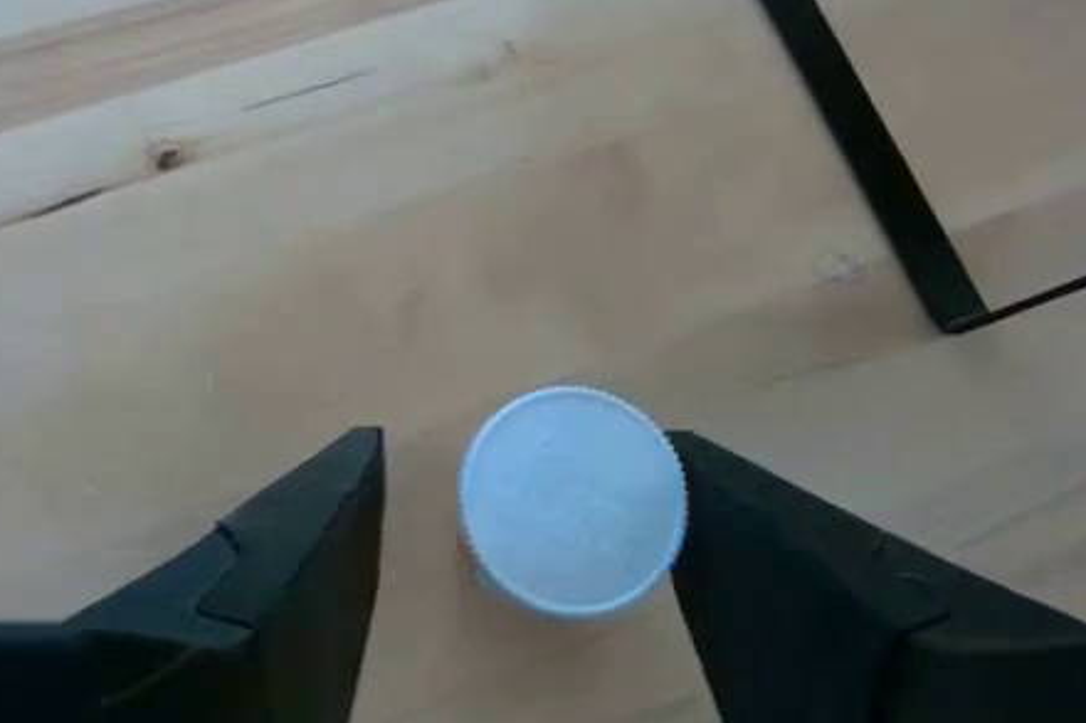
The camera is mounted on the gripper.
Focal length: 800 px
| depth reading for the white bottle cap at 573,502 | 8.4cm |
